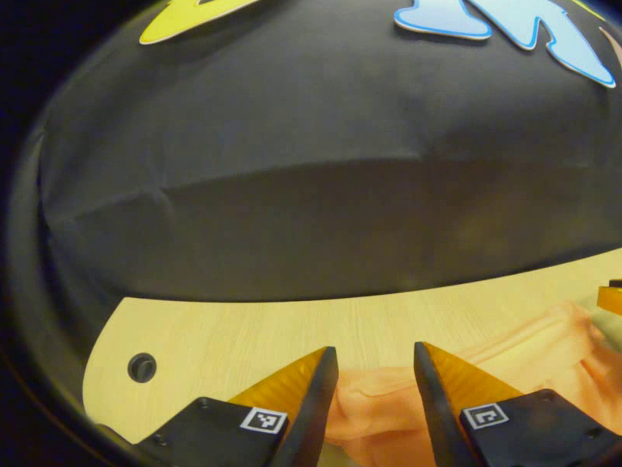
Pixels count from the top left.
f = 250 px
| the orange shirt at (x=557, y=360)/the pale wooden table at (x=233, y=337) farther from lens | The pale wooden table. |
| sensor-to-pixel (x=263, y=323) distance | 28.1 cm. |
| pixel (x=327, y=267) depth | 30.2 cm. |
